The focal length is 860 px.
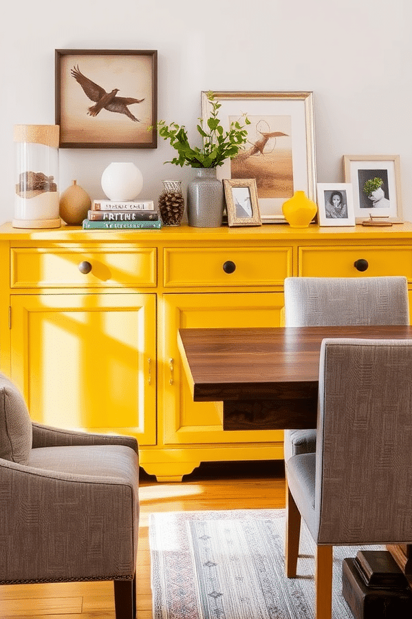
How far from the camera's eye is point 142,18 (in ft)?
12.5

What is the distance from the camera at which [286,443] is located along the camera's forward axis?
2.83 metres

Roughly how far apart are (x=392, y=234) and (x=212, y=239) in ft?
2.43

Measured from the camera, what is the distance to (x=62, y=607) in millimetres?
2655

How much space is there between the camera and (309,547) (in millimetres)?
3040

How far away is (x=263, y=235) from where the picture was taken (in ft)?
11.5

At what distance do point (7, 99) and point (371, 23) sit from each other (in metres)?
1.70

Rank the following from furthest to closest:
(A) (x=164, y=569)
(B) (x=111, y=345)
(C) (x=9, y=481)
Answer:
1. (B) (x=111, y=345)
2. (A) (x=164, y=569)
3. (C) (x=9, y=481)

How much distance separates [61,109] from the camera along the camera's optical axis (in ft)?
12.5

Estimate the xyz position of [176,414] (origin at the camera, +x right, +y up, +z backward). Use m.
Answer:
(-0.12, -0.43, -3.59)

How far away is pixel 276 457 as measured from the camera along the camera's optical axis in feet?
11.9

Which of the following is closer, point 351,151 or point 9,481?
point 9,481

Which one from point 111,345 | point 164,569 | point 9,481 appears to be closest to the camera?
point 9,481

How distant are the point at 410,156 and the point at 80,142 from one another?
1.54 meters

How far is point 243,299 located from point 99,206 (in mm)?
730

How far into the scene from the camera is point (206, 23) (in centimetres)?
383

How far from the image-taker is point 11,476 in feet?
6.89

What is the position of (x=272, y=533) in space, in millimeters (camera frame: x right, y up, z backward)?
(233, -788, -3142)

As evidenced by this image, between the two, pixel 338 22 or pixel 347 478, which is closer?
pixel 347 478

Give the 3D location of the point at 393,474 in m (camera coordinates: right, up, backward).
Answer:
(0.45, -0.39, -2.10)

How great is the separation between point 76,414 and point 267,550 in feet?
3.25

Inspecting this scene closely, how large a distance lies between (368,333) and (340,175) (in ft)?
4.91
